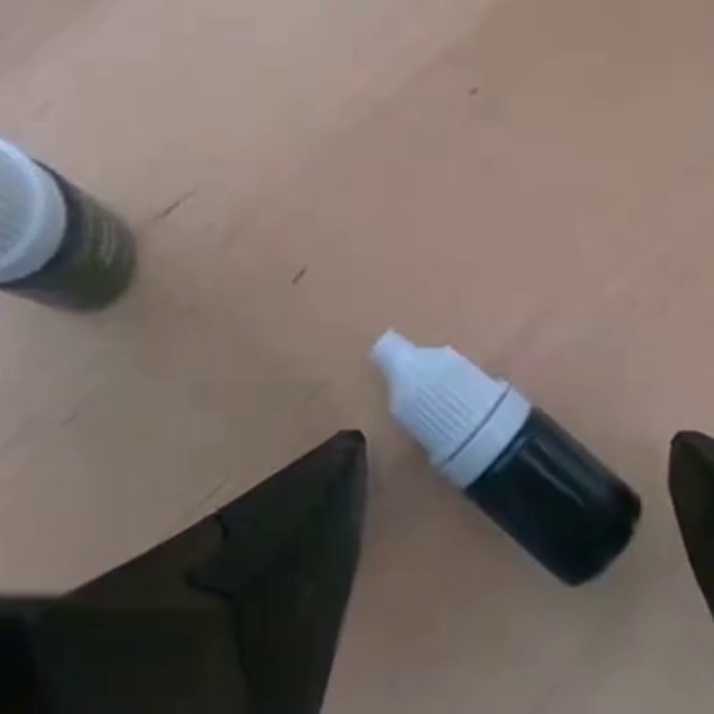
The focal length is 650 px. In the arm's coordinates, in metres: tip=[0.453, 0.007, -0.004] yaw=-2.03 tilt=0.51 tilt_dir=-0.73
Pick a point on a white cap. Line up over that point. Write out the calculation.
White cap: pixel (455, 409)
Spot straight below the gripper: (509, 465)
Offset right in the image ≈ -0.010 m
Offset up in the image ≈ 0.009 m
Image right, in the arm's axes = (cos(yaw), sin(yaw)) = (cos(-2.03), sin(-2.03)) = (-0.443, -0.896)
Image up, in the arm's axes = (-sin(yaw), cos(yaw)) = (0.896, -0.443)
Move = offset right × image right + offset up × image up = -0.010 × (-0.443, -0.896) + 0.009 × (0.896, -0.443) = (0.012, 0.005) m
Target = tip + move = (0.453, 0.007) + (0.012, 0.005) = (0.465, 0.012) m
Length of the move = √(0.012² + 0.005²) = 0.013 m
Lined up to begin with (within 0.02 m)? 0.013 < 0.02, so yes
